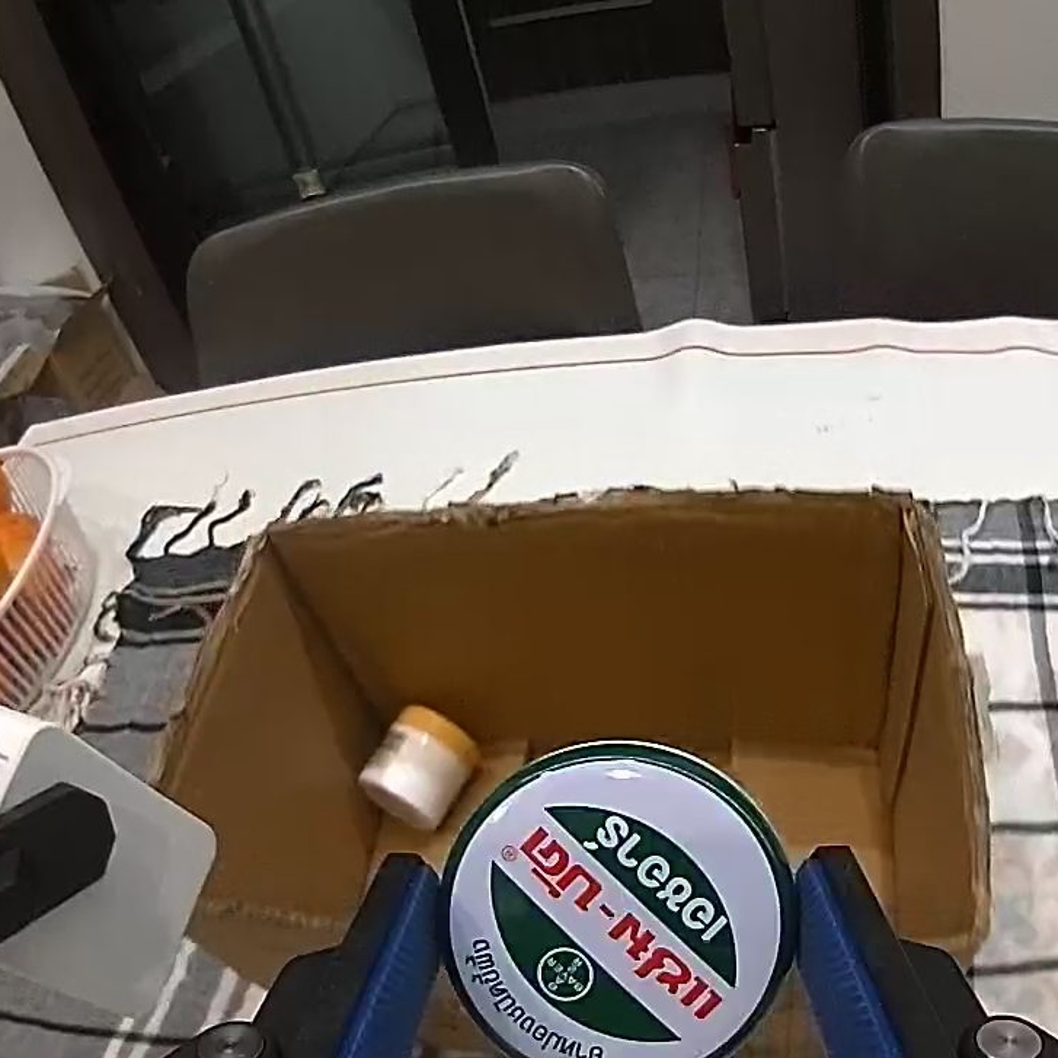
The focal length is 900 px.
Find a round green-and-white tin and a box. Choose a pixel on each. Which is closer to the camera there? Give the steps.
Round green-and-white tin: pixel (619, 889), depth ~ 11.3 cm
Box: pixel (773, 633), depth ~ 32.0 cm
Compare the depths: 11.3 < 32.0
Closer: round green-and-white tin
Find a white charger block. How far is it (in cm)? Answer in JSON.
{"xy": [102, 949], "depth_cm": 14.7}
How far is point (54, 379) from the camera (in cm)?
145.4
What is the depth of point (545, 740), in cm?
39.4
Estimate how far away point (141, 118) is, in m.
1.330
